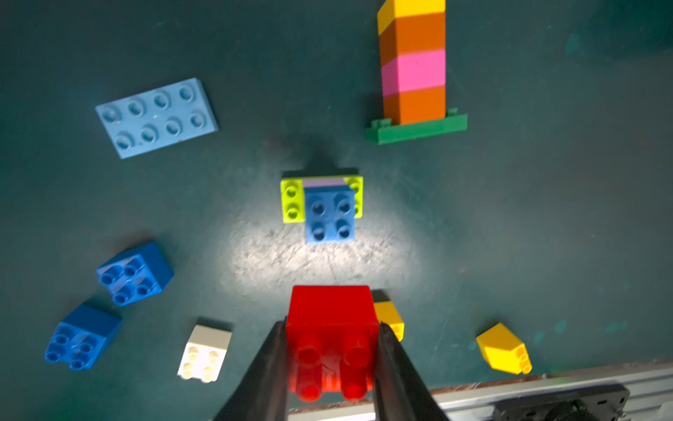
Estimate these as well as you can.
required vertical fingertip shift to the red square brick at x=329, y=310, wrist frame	up 2 centimetres
